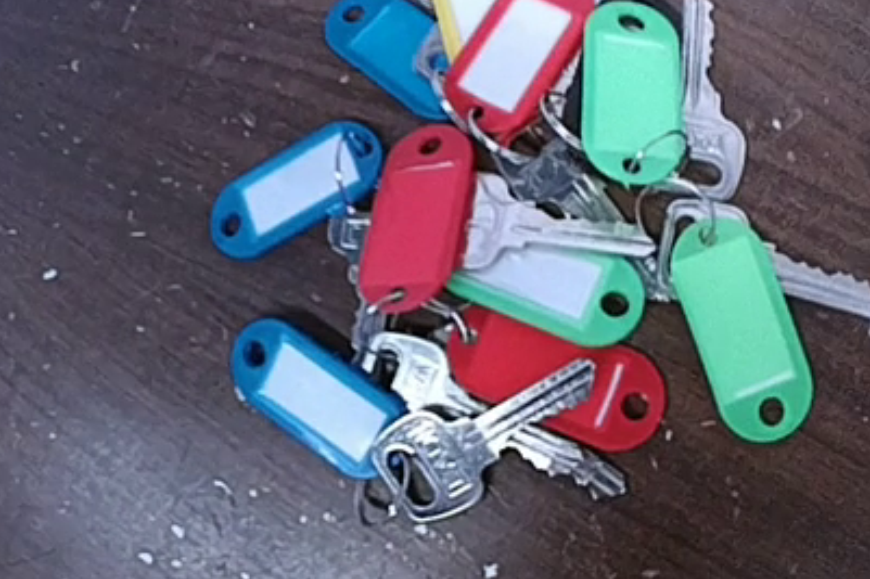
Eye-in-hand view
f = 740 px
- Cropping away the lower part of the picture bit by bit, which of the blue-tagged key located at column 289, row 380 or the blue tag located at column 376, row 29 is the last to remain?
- The blue tag.
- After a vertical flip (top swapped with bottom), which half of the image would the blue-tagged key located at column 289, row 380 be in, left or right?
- Left.
